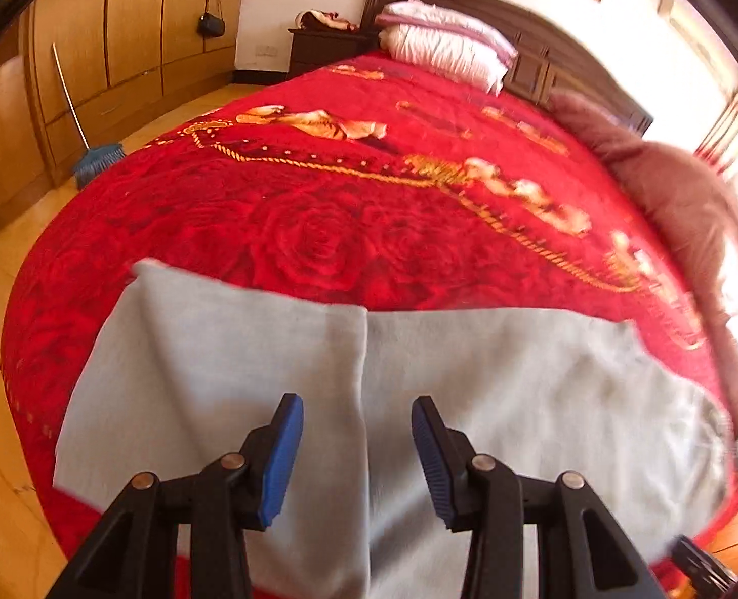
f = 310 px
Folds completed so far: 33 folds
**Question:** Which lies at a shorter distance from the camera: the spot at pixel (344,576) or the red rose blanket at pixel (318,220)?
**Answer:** The spot at pixel (344,576).

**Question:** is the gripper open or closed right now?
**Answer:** The grippers at the bottom of the view are open.

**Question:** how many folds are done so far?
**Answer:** 33 folds have been completed so far.

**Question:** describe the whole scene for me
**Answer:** It's a bedroom with a bed under a red rose-patterned cover, with pillows stacked by a dark wooden headboard. A grey cloth lies at the near end in front of black gripper fingers. Wooden cabinets and a broom are off to the left.

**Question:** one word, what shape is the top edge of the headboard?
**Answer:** Curved

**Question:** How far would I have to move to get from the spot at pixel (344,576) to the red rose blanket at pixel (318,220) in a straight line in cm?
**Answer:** Approx. 20.9 centimeters.

